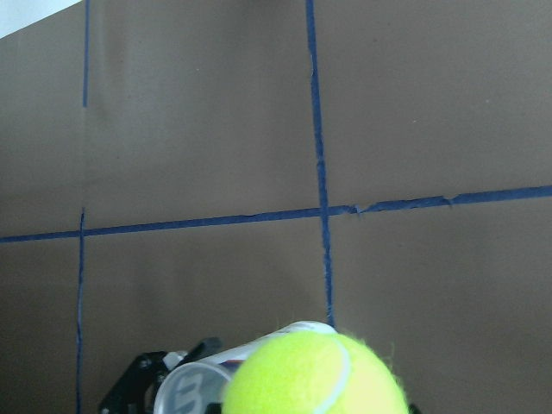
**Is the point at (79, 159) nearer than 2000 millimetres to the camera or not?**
Yes

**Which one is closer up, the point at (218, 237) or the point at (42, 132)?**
The point at (218, 237)

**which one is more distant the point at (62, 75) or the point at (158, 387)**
The point at (62, 75)

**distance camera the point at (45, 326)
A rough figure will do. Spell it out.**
Six hundred thirty-eight millimetres

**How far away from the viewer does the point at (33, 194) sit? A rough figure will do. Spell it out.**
Six hundred eighty-seven millimetres

